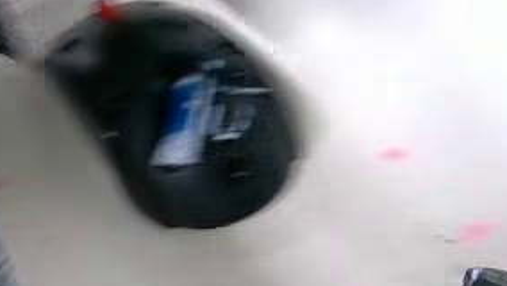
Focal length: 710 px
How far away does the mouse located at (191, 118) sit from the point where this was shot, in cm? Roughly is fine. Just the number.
21
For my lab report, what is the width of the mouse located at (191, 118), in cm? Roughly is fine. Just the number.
6
